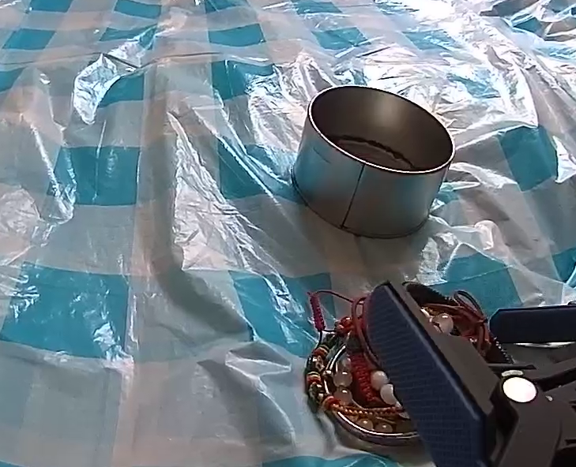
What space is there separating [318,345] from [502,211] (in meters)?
0.180

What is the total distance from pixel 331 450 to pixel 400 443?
2.9 centimetres

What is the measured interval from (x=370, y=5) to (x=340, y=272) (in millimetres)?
441

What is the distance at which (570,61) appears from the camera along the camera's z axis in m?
0.506

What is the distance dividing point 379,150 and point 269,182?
90 mm

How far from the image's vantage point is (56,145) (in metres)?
0.297

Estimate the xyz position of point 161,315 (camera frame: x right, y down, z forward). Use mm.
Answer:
(-58, 40, 225)

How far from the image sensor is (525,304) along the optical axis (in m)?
0.259

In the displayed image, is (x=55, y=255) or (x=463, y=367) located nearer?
(x=463, y=367)

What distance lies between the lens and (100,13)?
480 millimetres

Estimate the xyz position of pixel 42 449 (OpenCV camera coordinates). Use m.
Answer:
(-0.086, 0.086, 0.155)

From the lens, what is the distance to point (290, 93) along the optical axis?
1.239ft

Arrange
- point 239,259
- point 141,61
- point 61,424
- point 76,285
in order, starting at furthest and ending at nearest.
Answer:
point 141,61 > point 239,259 > point 76,285 > point 61,424

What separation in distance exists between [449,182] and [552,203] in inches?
3.21

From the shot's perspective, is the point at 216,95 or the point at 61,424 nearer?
the point at 61,424

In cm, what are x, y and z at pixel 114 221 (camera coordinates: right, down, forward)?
(-9.9, -0.6, 26.8)

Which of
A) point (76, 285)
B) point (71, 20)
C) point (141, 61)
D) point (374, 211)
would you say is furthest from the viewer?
point (71, 20)

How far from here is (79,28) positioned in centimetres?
44.6

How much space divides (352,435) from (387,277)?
10.7 centimetres

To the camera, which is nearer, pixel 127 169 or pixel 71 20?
pixel 127 169

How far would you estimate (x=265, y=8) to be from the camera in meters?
0.544

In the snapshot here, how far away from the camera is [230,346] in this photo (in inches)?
7.95

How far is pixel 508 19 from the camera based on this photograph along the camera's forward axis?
62.2cm
